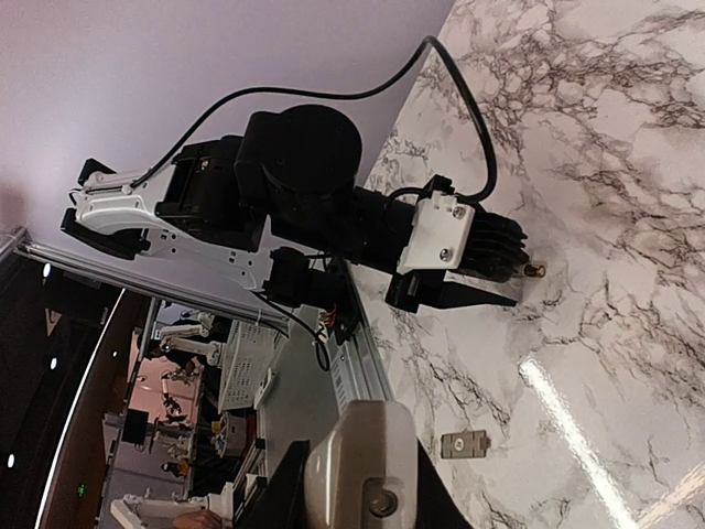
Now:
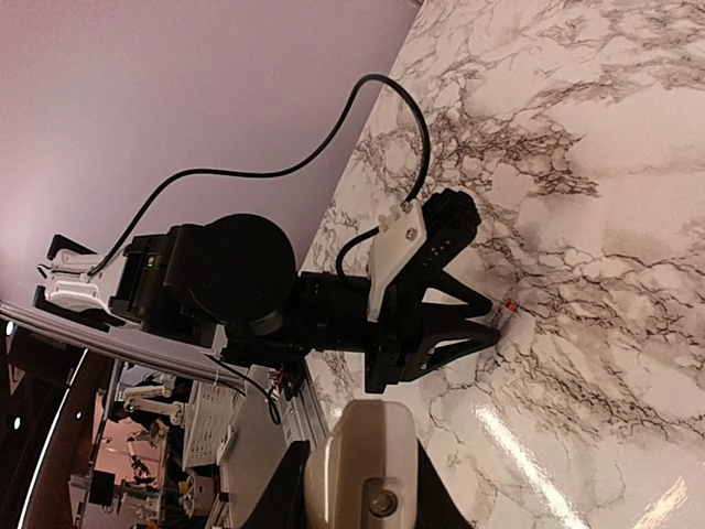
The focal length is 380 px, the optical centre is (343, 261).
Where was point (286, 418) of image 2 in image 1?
[336, 364]
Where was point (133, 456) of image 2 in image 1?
[166, 394]
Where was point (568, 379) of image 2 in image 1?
[696, 342]
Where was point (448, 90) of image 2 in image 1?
[534, 12]
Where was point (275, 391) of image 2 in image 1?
[324, 333]
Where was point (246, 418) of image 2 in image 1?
[288, 361]
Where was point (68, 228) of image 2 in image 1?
[103, 160]
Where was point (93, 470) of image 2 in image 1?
[127, 408]
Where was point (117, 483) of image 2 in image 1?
[150, 421]
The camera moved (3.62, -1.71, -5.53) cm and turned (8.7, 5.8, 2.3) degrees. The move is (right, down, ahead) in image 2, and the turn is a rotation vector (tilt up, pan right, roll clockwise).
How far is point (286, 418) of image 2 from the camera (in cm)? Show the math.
Same point in image 1: (336, 364)
Lens distortion: too large to triangulate
Depth ≈ 61.1 cm
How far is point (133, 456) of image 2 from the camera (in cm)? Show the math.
Same point in image 1: (166, 394)
Lens distortion: too large to triangulate
Depth ≈ 299.5 cm
